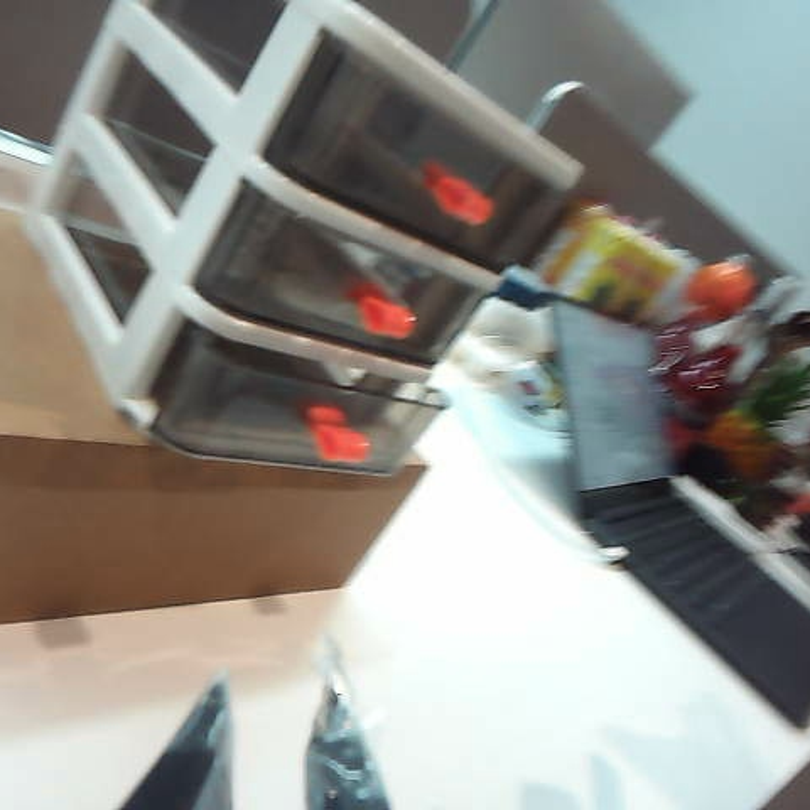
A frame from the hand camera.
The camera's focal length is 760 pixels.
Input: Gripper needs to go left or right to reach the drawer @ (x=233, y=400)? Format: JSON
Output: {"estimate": "left"}
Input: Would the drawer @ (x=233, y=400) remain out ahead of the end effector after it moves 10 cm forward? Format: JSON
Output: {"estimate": true}
